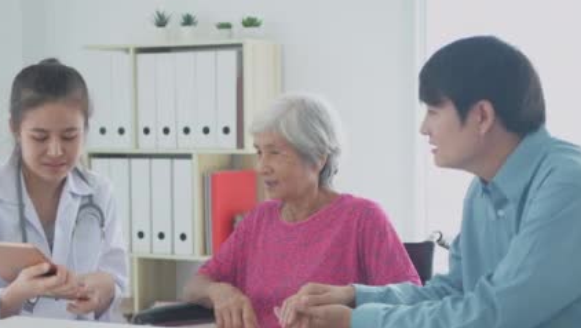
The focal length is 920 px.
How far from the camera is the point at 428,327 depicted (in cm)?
175

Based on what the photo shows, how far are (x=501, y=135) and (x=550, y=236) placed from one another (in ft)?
0.93

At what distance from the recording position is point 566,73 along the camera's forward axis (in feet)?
12.0

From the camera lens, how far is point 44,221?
2.31 m

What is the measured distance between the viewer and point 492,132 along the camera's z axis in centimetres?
186

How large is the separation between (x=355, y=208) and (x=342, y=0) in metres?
1.83

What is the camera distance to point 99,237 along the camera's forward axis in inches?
91.8

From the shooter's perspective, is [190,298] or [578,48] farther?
[578,48]

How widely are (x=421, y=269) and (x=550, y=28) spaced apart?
1.55 metres

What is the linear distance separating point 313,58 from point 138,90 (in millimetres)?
783

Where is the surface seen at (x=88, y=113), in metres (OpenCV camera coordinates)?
(-0.52, -0.13, 2.37)

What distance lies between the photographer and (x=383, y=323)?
71.9 inches

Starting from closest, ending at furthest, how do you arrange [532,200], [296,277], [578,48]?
[532,200] < [296,277] < [578,48]

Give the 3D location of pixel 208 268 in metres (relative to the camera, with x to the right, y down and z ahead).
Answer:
(-0.22, 0.28, 2.49)

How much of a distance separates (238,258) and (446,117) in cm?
85

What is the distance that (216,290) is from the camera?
92.0 inches

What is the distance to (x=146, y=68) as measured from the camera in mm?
3998

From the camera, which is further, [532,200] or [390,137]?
[390,137]

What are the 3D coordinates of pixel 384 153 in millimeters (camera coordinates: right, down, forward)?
(406, -44, 3998)

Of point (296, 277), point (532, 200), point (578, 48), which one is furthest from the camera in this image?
point (578, 48)

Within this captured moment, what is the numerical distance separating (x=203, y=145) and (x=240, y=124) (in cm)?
19

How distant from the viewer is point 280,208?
2.52 metres

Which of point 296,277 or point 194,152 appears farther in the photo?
point 194,152
